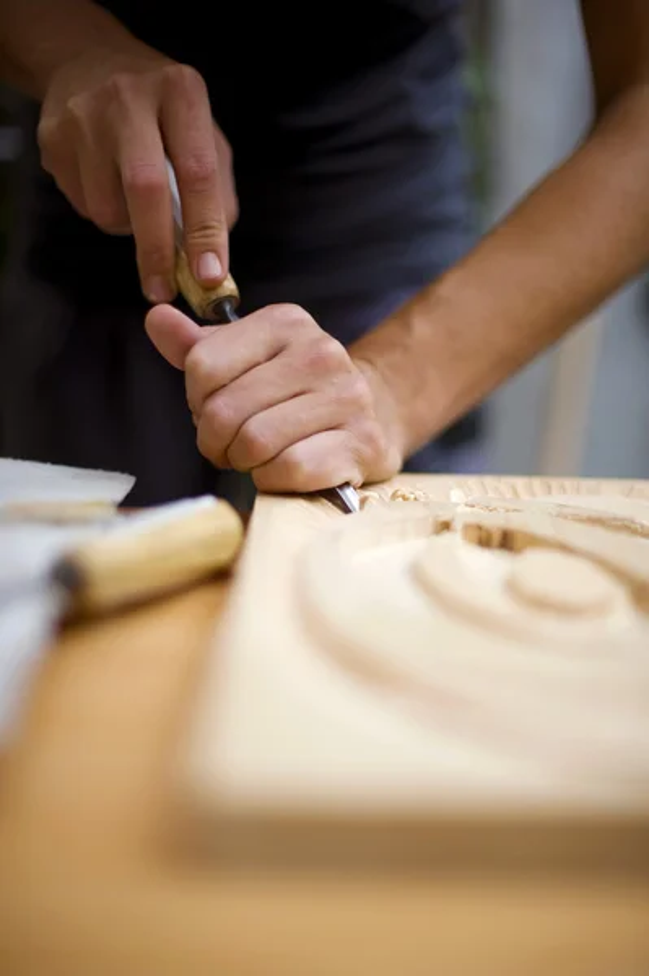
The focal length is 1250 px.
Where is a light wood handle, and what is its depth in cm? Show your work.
Position in the image: (152, 555)
Edge pixels: (67, 589), (241, 519)
Span in the image = sqrt((241 - 67)^2 + (589 - 519)^2) = 188 px
Actual span: about 7.5 cm
Distance from the camera = focal length * actual span / span in the image = 1250 * 7.5 / 188 = 49.9 cm
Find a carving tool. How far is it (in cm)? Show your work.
Position in the image: (226, 313)
Edge pixels: (168, 160), (347, 511)
Span in the image = sqrt((347 - 168)^2 + (511 - 160)^2) = 394 px
Actual span: about 20.2 cm
Distance from the camera = focal length * actual span / span in the image = 1250 * 20.2 / 394 = 64.1 cm
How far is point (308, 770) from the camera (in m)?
0.404
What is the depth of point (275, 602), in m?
0.475
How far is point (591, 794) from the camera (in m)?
0.400
